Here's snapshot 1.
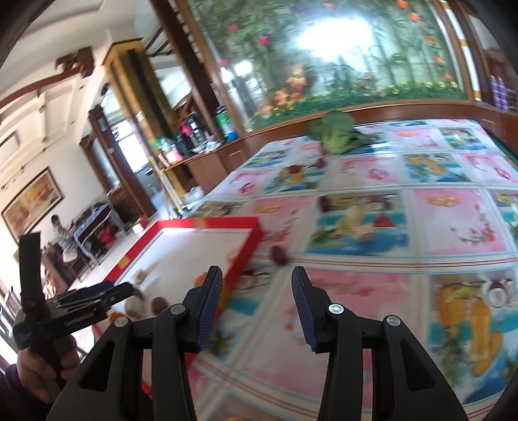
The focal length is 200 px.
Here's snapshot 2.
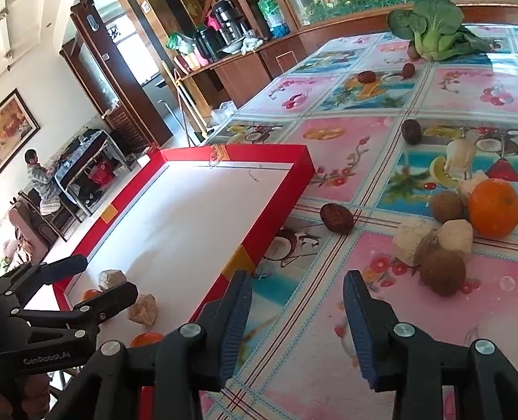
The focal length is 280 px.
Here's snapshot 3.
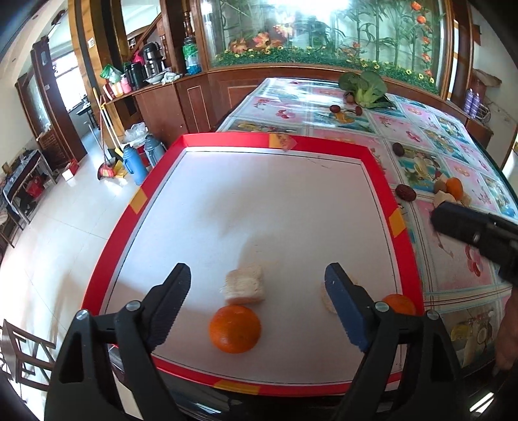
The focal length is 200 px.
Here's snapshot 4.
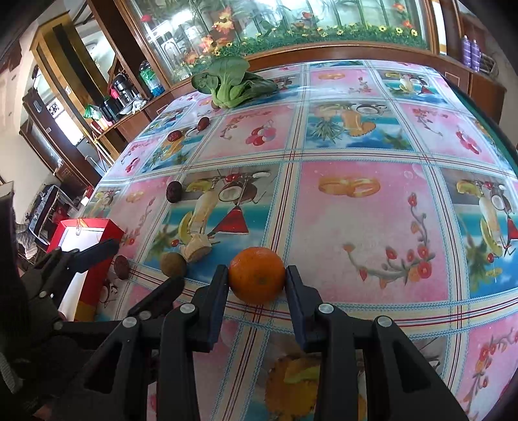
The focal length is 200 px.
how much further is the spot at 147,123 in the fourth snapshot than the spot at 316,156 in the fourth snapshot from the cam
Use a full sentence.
The depth of the spot at 147,123 in the fourth snapshot exceeds that of the spot at 316,156 in the fourth snapshot by 1015 millimeters.
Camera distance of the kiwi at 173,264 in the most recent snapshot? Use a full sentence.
The camera's distance to the kiwi at 173,264 in the most recent snapshot comes out to 146 millimeters.
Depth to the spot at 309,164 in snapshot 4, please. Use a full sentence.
From the lens, the spot at 309,164 in snapshot 4 is about 182 millimeters away.
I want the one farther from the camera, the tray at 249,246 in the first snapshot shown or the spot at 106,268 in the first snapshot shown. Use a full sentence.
As for the tray at 249,246 in the first snapshot shown and the spot at 106,268 in the first snapshot shown, the farther away is the spot at 106,268 in the first snapshot shown.
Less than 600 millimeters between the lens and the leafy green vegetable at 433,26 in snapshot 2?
Yes.
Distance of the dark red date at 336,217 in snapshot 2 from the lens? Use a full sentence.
Judging by eye, the dark red date at 336,217 in snapshot 2 is 185 millimeters from the camera.
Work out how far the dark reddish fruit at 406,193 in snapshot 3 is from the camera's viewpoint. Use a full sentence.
Seen from the camera, the dark reddish fruit at 406,193 in snapshot 3 lies at a depth of 193 millimeters.
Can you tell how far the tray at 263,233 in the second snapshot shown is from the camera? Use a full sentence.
The scene depth at the tray at 263,233 in the second snapshot shown is 206 millimeters.
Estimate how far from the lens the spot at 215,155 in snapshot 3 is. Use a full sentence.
The depth of the spot at 215,155 in snapshot 3 is 259 millimeters.
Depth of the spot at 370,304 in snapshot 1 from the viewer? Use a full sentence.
The scene depth at the spot at 370,304 in snapshot 1 is 142 millimeters.
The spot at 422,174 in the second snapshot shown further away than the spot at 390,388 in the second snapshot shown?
Yes.
